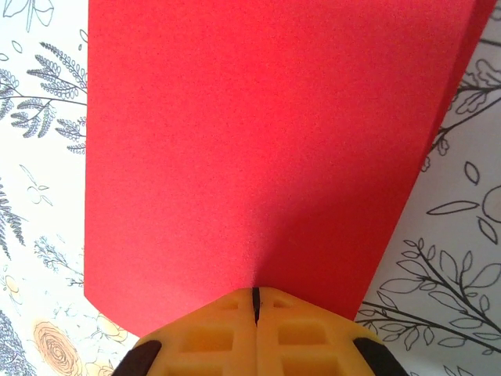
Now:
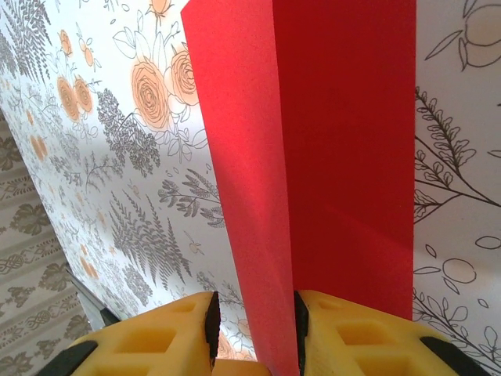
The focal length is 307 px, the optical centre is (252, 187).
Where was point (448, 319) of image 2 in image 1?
[465, 287]
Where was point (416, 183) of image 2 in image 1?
[483, 48]
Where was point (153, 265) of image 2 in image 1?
out of view
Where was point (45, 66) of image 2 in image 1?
out of view
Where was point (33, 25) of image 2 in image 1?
out of view
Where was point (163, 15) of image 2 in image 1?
out of view
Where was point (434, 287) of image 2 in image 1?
[458, 235]
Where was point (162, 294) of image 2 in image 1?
out of view
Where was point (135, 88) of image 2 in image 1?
out of view
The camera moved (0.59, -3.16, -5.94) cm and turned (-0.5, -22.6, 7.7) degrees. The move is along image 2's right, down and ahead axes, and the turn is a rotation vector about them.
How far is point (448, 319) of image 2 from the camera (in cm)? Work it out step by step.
In image 1: (465, 287)
Lens distortion: small
Without the rotation = (465, 287) rotated by (0.5, 22.6, -7.7) degrees = (752, 281)
Parallax in x = 752 - 448 = 304 px
Pixels from centre = 752 - 252 = 500 px
Depth = (focal length × move right - pixels from centre × move ahead) / parallax = (307 × 0.59 - 500 × (-5.94)) / 304 = (181.13 - (-2970)) / 304 = 3151.13 / 304 = 10.4 cm
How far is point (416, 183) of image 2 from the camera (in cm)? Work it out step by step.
In image 1: (483, 48)
Lens distortion: small
Without the rotation = (483, 48) rotated by (0.5, 22.6, -7.7) degrees = (735, -90)
Parallax in x = 735 - 416 = 319 px
Pixels from centre = 735 - 252 = 483 px
Depth = (focal length × move right - pixels from centre × move ahead) / parallax = (307 × 0.59 - 483 × (-5.94)) / 319 = (181.13 - (-2869.02)) / 319 = 3050.15 / 319 = 9.6 cm
